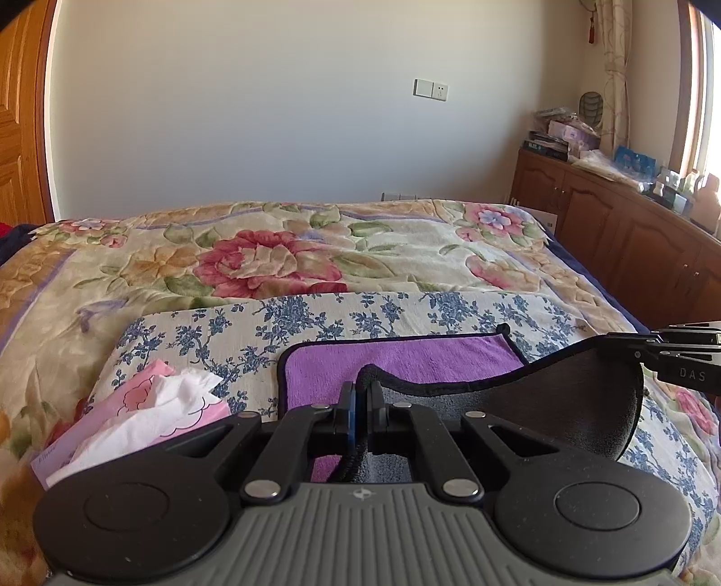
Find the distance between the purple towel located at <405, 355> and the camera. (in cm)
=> 37.2 cm
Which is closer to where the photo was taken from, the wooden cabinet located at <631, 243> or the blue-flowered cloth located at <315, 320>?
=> The blue-flowered cloth
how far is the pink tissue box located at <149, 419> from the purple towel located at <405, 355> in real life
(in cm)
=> 27.2 cm
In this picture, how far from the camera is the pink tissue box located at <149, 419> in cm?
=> 16.7 cm
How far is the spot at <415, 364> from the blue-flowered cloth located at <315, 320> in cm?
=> 14.1 cm
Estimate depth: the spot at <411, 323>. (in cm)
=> 43.8 cm
